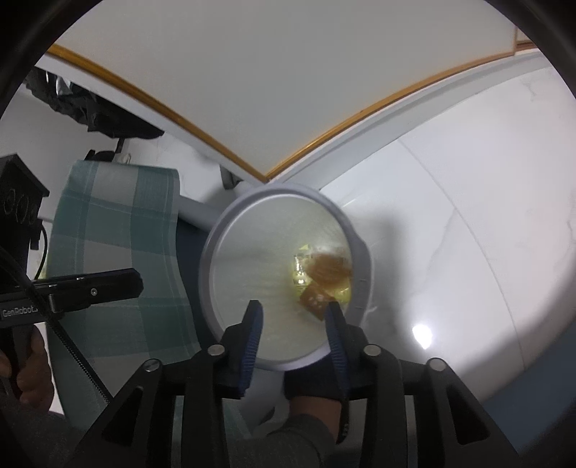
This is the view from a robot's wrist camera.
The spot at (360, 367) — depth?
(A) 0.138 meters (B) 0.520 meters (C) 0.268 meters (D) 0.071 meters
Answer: (D) 0.071 meters
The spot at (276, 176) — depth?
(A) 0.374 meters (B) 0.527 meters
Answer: (A) 0.374 meters
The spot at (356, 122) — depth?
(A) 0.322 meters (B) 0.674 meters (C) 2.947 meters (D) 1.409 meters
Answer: (A) 0.322 meters
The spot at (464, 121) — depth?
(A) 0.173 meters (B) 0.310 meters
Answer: (B) 0.310 meters
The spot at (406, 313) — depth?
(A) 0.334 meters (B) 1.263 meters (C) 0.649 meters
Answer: (A) 0.334 meters
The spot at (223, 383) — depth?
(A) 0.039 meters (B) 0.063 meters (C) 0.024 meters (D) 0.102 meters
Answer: (B) 0.063 meters
